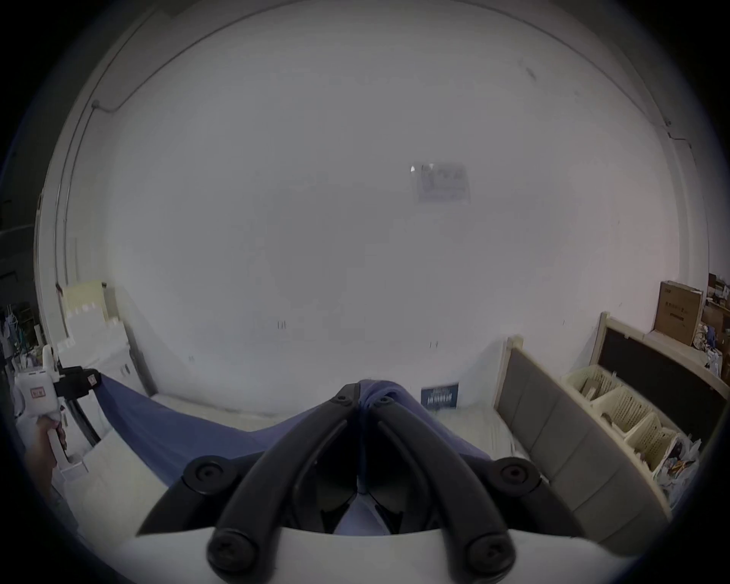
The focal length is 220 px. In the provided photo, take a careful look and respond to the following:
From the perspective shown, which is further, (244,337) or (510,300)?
(244,337)

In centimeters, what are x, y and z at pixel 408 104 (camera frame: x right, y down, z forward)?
(17.2, -75.0, 63.8)

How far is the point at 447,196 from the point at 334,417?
2.669ft

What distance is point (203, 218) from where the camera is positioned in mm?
745

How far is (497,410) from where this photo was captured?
732 millimetres

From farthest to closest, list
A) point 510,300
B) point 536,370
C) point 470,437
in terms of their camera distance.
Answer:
point 510,300 > point 470,437 > point 536,370

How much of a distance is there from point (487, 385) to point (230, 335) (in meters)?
1.209

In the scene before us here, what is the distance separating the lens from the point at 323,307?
2.632 feet

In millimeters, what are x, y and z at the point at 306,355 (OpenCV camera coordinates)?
(-241, 259, 843)

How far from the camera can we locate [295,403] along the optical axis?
2.913 ft

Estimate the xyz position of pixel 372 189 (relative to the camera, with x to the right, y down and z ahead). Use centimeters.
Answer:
(2.7, -36.5, 71.5)

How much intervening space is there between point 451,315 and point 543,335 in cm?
54.4

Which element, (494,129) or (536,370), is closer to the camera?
(536,370)

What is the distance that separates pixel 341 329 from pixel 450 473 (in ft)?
2.590

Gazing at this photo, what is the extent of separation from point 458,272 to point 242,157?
0.996 meters

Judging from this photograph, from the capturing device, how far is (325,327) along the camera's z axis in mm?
817

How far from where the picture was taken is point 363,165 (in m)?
0.698

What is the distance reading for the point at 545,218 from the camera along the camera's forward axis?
70.1cm

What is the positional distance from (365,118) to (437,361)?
3.342 feet

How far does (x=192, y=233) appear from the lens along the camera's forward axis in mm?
759

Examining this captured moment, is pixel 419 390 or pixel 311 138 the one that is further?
pixel 419 390

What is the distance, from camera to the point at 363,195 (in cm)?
71.9

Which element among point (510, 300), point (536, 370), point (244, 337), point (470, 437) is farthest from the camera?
point (244, 337)
